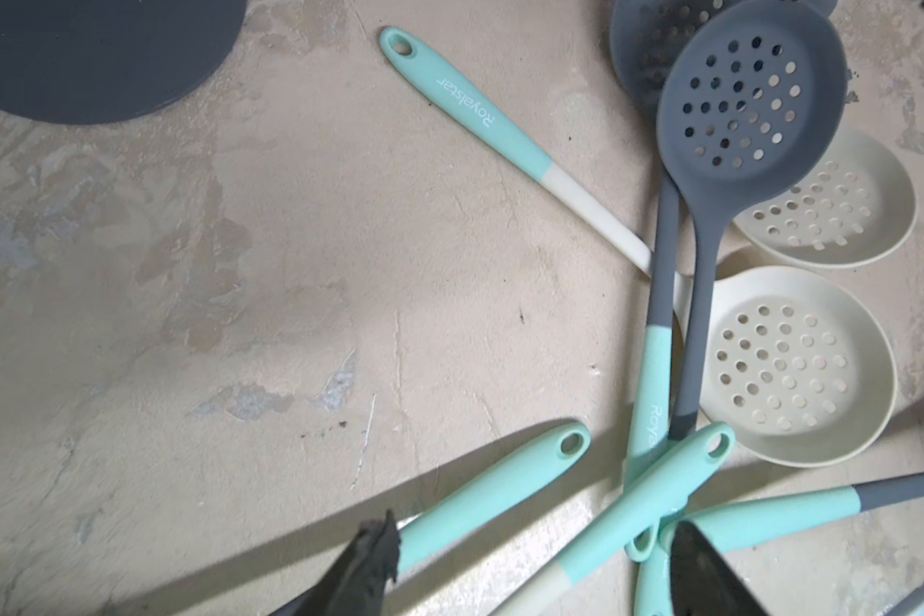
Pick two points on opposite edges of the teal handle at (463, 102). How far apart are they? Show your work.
True span ≈ 10.9 cm
Edge pixels: (382, 31), (545, 174)
Apparent span = √((545 - 382)² + (174 - 31)²) = 217 px
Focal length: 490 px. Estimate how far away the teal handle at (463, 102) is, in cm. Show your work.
Distance = focal length · true span / apparent span = 490 · 10.9 / 217 = 24.6 cm
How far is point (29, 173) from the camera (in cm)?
20.7
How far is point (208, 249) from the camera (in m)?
0.222
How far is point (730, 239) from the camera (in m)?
0.303
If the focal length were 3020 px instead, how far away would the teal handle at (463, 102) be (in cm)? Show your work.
Distance = focal length · true span / apparent span = 3020 · 10.9 / 217 = 151.7 cm
